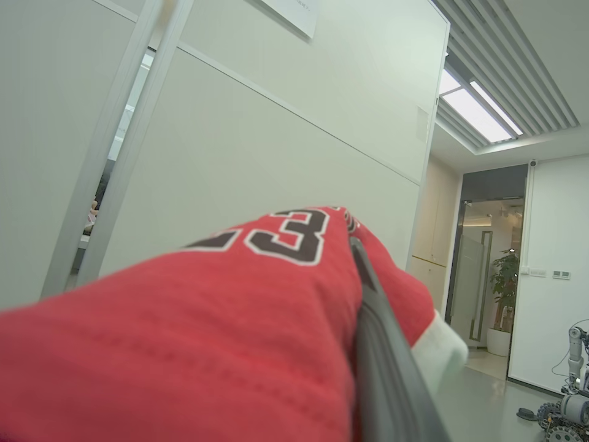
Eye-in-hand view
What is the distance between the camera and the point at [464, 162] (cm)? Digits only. 381.1
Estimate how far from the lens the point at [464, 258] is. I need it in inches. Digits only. 150.2
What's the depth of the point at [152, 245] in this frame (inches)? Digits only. 28.0
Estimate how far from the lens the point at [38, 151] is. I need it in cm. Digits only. 60.7
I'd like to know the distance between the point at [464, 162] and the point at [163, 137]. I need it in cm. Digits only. 406.4
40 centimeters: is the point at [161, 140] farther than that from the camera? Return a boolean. true
